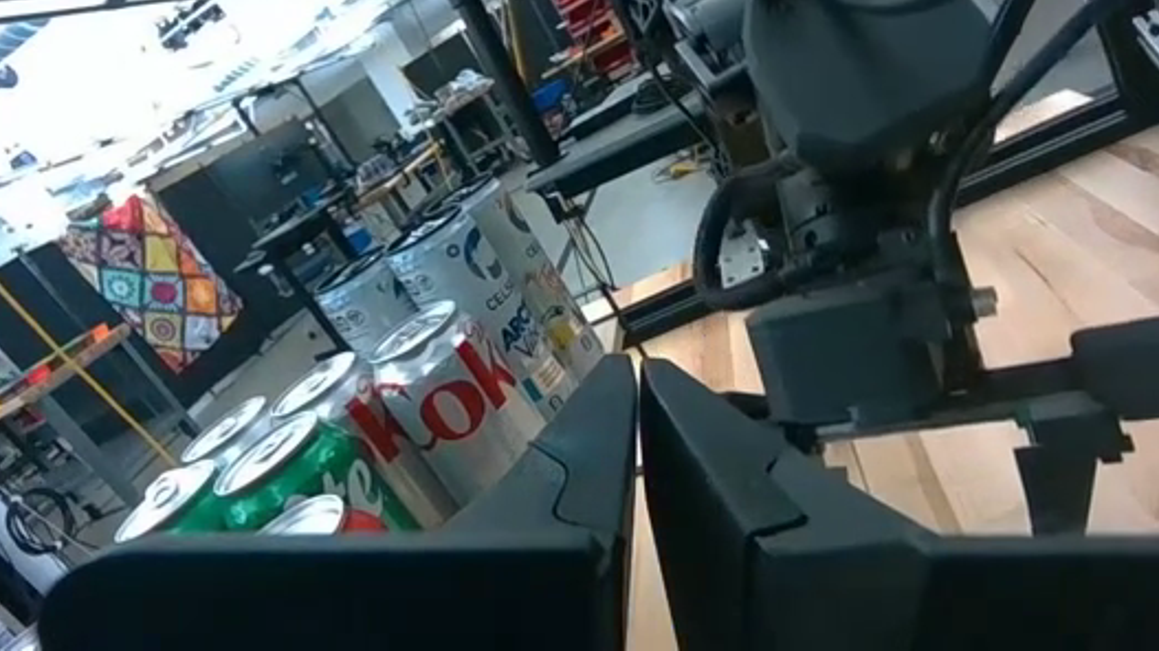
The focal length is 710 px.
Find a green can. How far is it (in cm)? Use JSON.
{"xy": [308, 460], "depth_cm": 31.3}
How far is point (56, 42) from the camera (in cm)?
431.4
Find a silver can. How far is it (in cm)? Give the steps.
Position in the image: (445, 383)
Edge pixels: (407, 434), (504, 362)
Size in pixels = √((504 - 407)² + (434 - 362)²) = 121 px
Actual size ≈ 6.0 cm
Distance from the camera = focal length × actual size / size in pixels = 710 × 6.0 / 121 = 35.2 cm
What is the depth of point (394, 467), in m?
0.38
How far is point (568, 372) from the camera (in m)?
0.46
